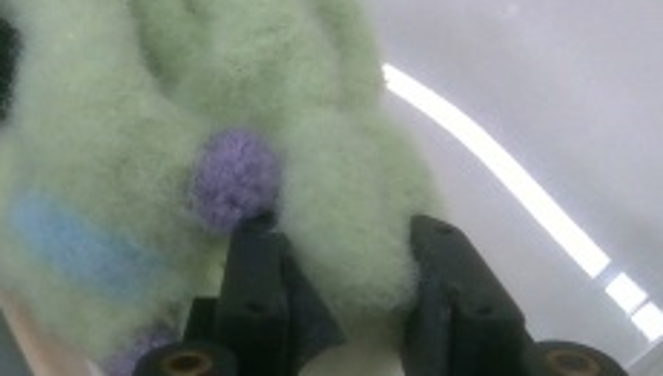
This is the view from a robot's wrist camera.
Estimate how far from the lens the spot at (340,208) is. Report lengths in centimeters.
8.6 centimeters
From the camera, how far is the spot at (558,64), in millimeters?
182 millimeters
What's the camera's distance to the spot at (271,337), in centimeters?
6.9 centimeters
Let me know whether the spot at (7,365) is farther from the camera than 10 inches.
Nope
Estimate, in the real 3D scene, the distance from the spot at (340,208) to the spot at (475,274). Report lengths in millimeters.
20 millimeters
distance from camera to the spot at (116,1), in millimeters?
93 millimeters
